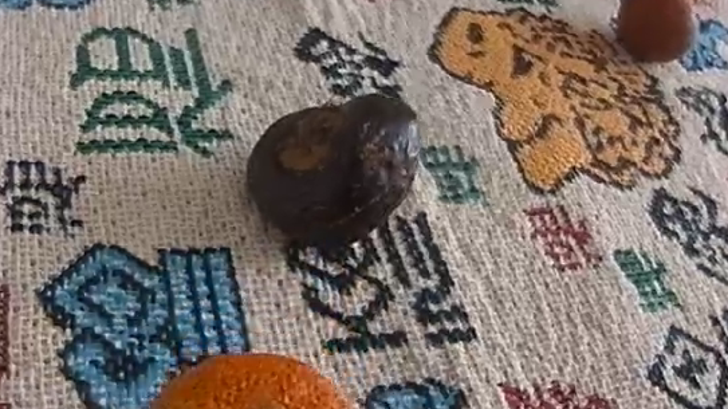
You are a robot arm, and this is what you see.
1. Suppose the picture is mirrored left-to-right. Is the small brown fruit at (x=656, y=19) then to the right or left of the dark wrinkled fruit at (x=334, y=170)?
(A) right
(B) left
B
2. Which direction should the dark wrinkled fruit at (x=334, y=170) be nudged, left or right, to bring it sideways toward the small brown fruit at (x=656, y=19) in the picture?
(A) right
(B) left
A
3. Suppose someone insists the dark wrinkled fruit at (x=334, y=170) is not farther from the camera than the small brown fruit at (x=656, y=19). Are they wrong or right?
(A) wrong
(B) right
B
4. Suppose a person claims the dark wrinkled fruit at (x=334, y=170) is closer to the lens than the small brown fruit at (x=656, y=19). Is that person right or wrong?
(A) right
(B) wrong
A
